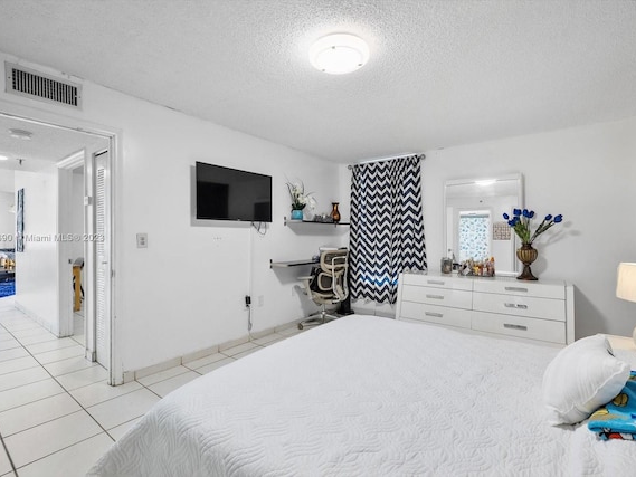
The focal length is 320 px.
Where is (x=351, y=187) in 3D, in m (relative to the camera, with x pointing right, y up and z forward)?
(0.51, 0.78, 4.82)

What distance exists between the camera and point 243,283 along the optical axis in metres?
3.51

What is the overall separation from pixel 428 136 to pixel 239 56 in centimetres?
234

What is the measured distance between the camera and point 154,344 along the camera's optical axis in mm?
2749

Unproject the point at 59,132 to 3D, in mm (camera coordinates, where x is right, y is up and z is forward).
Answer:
(-2299, 945, 2821)

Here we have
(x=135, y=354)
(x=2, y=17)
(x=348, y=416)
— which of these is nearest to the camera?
(x=348, y=416)

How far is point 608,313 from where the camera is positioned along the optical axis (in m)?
3.09

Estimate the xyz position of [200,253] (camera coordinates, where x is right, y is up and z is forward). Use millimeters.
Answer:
(-1151, -143, 3106)

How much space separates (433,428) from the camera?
40.2 inches

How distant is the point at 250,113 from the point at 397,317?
270cm

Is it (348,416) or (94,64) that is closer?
(348,416)

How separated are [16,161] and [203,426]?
469 cm

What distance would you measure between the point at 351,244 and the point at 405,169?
52.2 inches

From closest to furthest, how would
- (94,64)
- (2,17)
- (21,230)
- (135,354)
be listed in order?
(2,17) → (94,64) → (135,354) → (21,230)

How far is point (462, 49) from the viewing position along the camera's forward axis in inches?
75.0

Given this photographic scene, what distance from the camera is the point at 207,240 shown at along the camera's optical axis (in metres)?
3.17

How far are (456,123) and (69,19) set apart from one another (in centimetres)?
306

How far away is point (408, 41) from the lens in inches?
72.0

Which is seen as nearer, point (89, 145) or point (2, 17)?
point (2, 17)

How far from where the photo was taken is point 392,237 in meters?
4.33

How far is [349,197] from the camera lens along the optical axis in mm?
4890

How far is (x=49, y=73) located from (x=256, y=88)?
138 cm

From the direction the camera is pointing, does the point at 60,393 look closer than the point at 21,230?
Yes
